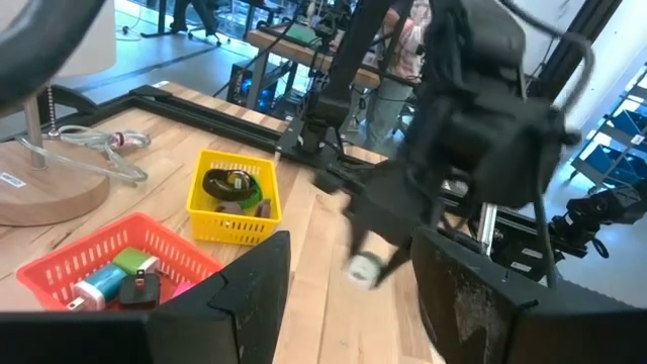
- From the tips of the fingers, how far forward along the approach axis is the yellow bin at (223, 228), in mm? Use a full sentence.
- The axial distance from the jaws to the yellow bin at (223, 228) is 265 millimeters.
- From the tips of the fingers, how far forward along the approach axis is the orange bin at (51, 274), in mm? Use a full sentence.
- The axial distance from the jaws to the orange bin at (51, 274) is 135 millimeters.
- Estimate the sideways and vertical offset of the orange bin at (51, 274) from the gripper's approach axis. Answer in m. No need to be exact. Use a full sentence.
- The alignment correction needed for the orange bin at (51, 274) in the gripper frame is 0.24 meters left and 0.11 meters down.
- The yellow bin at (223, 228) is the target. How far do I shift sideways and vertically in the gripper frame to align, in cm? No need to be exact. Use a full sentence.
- The in-plane displacement from the gripper axis to the yellow bin at (223, 228) amounts to 14 centimeters left and 13 centimeters down.
